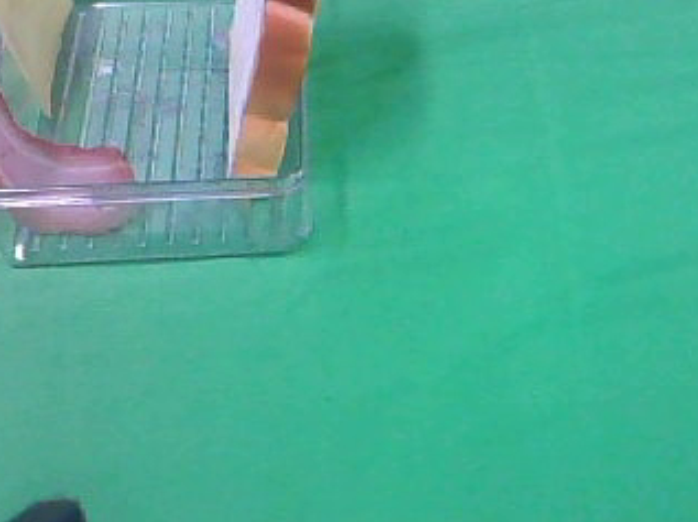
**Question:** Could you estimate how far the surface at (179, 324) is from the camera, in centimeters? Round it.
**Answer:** Approximately 44 centimeters.

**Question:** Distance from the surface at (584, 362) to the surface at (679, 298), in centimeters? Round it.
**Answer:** approx 5 centimeters

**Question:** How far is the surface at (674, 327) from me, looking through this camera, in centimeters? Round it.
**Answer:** 43 centimeters, roughly.

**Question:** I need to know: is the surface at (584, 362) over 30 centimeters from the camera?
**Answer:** Yes

